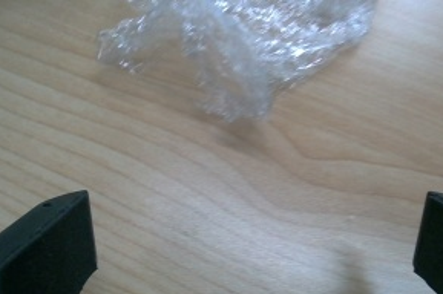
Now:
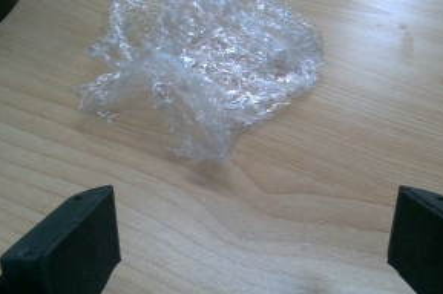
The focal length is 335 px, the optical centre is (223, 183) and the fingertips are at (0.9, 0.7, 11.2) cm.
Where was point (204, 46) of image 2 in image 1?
out of view
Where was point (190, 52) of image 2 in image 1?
out of view
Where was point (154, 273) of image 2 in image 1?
[181, 242]
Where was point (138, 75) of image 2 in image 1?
[166, 19]
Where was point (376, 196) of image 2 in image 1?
[432, 166]
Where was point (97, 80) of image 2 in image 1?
[118, 26]
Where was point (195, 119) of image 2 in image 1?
[230, 71]
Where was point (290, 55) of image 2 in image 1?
[337, 2]
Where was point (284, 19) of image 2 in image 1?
out of view
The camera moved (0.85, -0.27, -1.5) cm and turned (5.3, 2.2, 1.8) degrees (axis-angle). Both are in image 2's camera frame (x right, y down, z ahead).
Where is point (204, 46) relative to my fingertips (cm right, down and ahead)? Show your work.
In image 1: out of view, so can't triangulate
Depth by eye ~ 17.9 cm
Right of the camera = (x - centre x) * depth / focal length = (204 - 223) * 17.9 / 335 = -1.0 cm
Down from the camera = (y - centre y) * depth / focal length = (46 - 183) * 17.9 / 335 = -7.3 cm
From the fingertips = (right, down, depth) - fingertips = (-1.0, -7.3, 17.9) - (0.9, 0.7, 11.2) = (-1.9, -8.0, 6.7) cm
Is that point where the fingertips would close? no
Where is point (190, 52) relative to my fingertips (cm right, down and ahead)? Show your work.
In image 1: out of view, so can't triangulate
Depth by eye ~ 17.7 cm
Right of the camera = (x - centre x) * depth / focal length = (190 - 223) * 17.7 / 335 = -1.7 cm
Down from the camera = (y - centre y) * depth / focal length = (52 - 183) * 17.7 / 335 = -6.9 cm
From the fingertips = (right, down, depth) - fingertips = (-1.7, -6.9, 17.7) - (0.9, 0.7, 11.2) = (-2.6, -7.6, 6.5) cm
Is that point where the fingertips would close? no
